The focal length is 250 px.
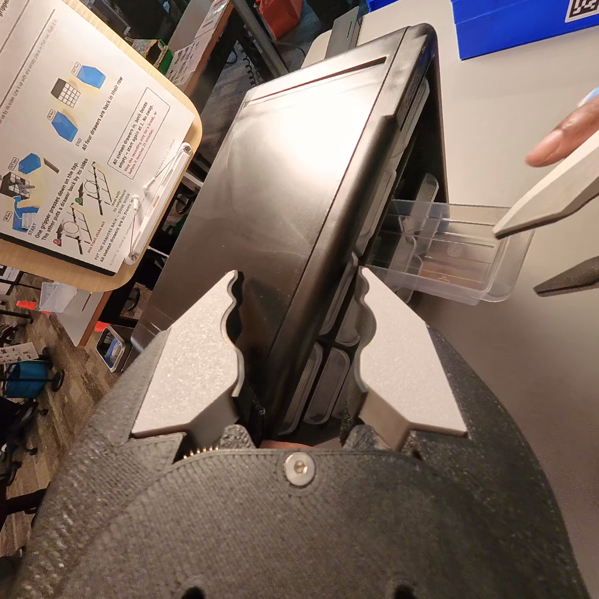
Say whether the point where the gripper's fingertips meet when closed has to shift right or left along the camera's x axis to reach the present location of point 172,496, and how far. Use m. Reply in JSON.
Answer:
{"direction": "left", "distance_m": 0.024}

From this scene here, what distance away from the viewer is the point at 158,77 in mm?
370

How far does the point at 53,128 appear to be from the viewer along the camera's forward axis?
0.32 m

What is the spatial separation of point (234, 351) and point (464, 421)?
0.07m

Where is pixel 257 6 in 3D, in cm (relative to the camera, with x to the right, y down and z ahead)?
(-45.4, -314.5, 269.7)

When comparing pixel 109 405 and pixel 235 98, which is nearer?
pixel 109 405

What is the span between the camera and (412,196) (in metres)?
0.23

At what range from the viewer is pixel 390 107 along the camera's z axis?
135 millimetres

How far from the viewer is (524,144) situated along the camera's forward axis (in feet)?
0.96

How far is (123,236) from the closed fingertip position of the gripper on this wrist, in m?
0.37

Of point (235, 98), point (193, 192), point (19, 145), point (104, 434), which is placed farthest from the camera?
point (235, 98)

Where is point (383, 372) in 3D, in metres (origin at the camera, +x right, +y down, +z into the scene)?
(0.025, 0.022, 0.075)

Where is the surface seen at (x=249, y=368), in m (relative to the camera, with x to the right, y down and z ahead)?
(-0.026, 0.037, 0.133)

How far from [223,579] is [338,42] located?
0.74 meters

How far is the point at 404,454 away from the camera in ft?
0.21

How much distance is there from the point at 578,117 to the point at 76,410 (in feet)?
11.93

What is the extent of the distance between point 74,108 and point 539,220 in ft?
1.64

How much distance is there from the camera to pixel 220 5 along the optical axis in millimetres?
1454

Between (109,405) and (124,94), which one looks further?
(124,94)

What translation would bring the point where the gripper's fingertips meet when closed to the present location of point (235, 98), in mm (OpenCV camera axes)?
(-693, -2168, 2577)

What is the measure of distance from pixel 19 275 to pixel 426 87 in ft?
9.51

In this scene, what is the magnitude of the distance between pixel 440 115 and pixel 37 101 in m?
0.45

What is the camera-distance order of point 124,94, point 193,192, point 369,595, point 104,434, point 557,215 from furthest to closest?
point 193,192 > point 124,94 > point 557,215 > point 104,434 > point 369,595

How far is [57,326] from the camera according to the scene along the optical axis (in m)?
3.60

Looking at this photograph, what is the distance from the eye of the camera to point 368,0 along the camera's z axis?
1.802 ft

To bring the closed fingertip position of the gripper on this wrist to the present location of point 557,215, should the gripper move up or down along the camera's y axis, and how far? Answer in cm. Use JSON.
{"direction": "up", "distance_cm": 2.1}
